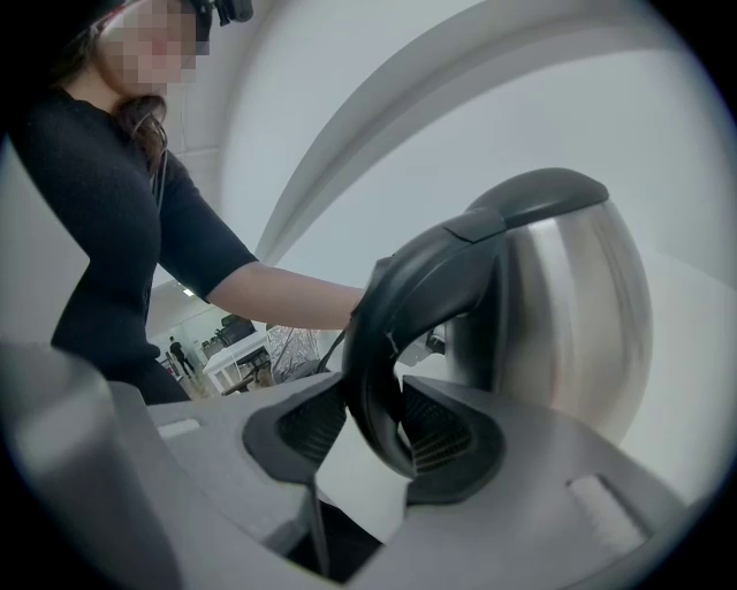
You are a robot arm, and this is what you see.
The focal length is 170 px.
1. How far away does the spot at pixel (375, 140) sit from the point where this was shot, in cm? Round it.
48
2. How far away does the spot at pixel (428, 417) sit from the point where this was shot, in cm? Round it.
7
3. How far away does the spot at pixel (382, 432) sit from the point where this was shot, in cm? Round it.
9
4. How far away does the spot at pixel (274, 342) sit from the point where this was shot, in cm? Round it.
118
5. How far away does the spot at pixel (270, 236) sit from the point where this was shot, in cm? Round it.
111
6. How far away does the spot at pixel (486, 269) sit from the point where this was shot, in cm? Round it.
8
